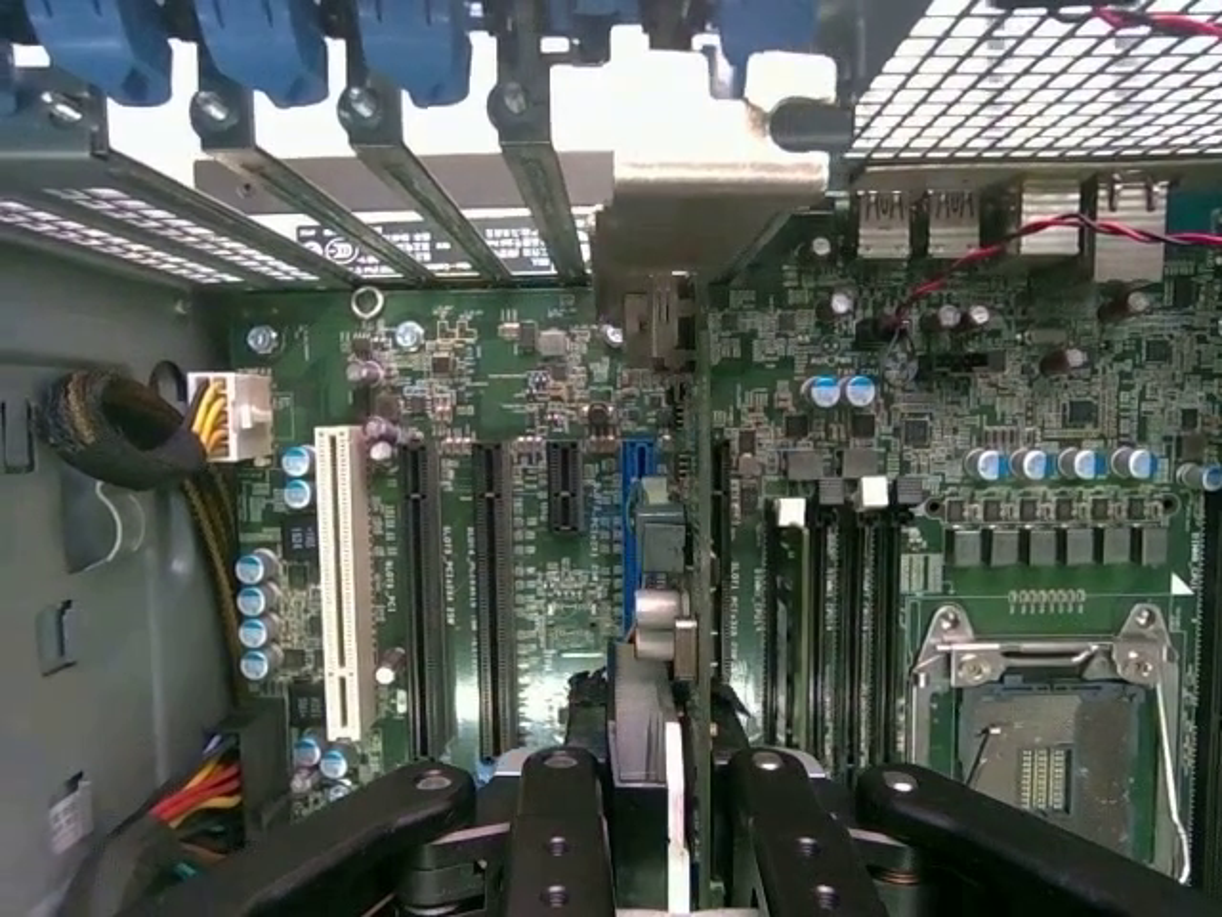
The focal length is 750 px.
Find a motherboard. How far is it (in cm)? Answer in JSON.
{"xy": [951, 501], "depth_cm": 21.0}
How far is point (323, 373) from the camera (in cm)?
21.1
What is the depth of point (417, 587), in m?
0.21
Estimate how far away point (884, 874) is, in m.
0.09
